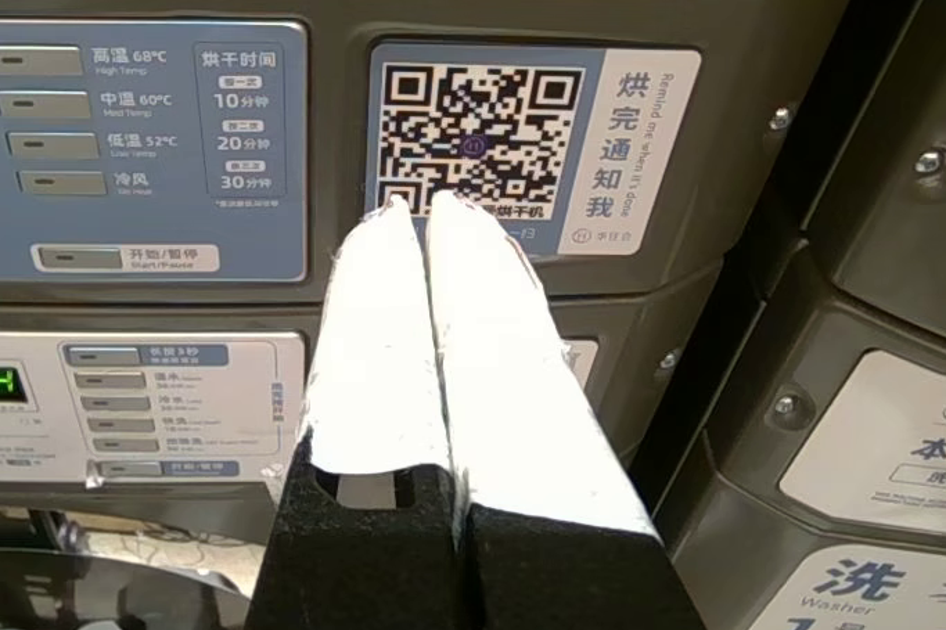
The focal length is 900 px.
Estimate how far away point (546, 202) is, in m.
0.31
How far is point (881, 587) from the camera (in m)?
0.45
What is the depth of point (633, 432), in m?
0.44
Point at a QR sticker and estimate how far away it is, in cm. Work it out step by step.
Position in the image: (475, 117)
Edge pixels: (380, 135), (570, 144)
Apparent size = √((570 − 380)² + (144 − 135)²) = 190 px
Real size ≈ 6.2 cm
Distance from the camera = focal length × real size / apparent size = 900 × 6.2 / 190 = 29.4 cm
